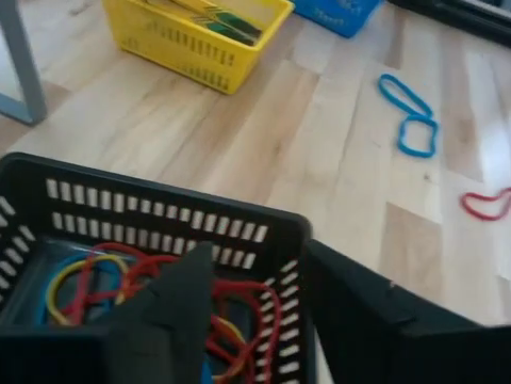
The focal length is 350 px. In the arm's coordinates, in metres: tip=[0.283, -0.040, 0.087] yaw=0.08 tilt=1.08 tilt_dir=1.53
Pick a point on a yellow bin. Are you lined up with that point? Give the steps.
Yellow bin: pixel (153, 33)
Going straight down, the gripper lands at: (213, 345)
Offset right in the image ~ -0.065 m
Offset up in the image ~ 0.239 m
Image right, in the arm's axes = (cos(yaw), sin(yaw)) = (cos(0.08), sin(0.08)) = (0.997, 0.080)
Image up, in the arm's axes = (-sin(yaw), cos(yaw)) = (-0.080, 0.997)
Move = offset right * image right + offset up * image up = -0.065 * (0.997, 0.080) + 0.239 * (-0.080, 0.997) = (-0.084, 0.233) m
Target = tip + move = (0.283, -0.040) + (-0.084, 0.233) = (0.199, 0.193) m
Length of the move = sqrt((-0.084)**2 + 0.233**2) = 0.248 m
Lined up (within 0.02 m)? 0.248 >= 0.02, so no
